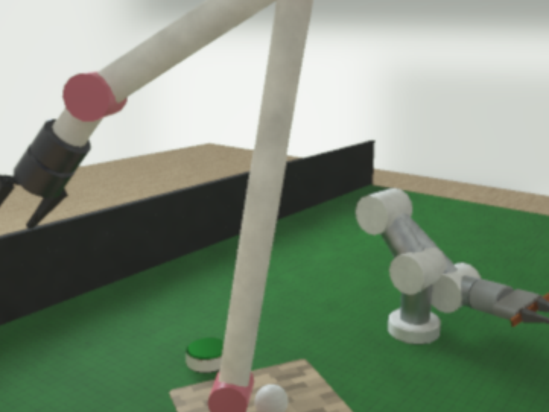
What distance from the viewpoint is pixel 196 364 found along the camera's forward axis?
1.16 metres

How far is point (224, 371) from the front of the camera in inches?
35.04

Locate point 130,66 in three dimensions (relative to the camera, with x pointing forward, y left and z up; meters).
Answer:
(0.758, 0.180, 0.175)

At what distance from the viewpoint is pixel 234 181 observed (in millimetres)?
1901

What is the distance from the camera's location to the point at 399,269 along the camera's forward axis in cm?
124.5

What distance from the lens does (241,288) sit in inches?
33.27

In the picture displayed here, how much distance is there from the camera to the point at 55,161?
802mm

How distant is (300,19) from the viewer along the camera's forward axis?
737mm

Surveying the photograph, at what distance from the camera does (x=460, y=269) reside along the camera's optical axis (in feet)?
4.20

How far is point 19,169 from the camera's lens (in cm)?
81.9
